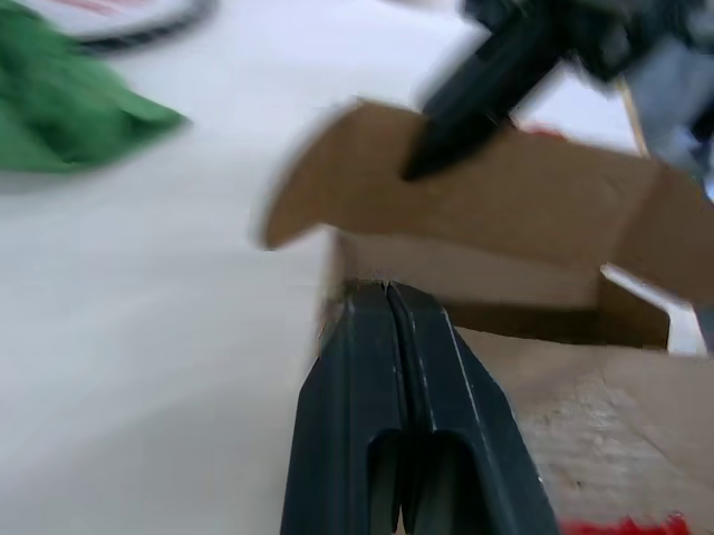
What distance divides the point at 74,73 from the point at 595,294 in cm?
37.1

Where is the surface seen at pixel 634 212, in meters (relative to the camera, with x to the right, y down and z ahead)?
(0.127, -0.026, 0.199)

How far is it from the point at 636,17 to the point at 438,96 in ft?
0.222

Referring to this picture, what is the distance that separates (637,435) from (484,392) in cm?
10.9

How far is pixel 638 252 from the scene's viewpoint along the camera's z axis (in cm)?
20.3

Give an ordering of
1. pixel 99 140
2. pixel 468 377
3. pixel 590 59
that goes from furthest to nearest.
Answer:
1. pixel 99 140
2. pixel 590 59
3. pixel 468 377

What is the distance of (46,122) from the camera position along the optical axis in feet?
0.960

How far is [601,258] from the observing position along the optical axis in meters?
0.210

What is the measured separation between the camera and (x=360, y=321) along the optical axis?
7.2 cm

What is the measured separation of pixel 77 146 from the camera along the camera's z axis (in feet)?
0.971

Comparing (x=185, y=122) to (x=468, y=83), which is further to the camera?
(x=185, y=122)

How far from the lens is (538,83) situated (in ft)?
0.543

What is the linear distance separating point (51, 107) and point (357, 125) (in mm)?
249

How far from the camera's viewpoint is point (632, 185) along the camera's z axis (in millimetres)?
191

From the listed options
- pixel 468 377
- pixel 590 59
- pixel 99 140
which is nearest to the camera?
pixel 468 377

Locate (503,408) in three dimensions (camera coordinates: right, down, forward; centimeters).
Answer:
(2.1, 1.9, 6.1)

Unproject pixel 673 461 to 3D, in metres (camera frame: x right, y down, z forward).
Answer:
(0.098, 0.060, 0.135)

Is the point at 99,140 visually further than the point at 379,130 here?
Yes

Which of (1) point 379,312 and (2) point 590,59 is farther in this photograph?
(2) point 590,59

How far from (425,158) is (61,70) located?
0.294 meters

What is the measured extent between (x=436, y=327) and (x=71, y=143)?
1.043 ft

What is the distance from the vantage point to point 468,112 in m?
0.169

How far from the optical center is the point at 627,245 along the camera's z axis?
0.206m
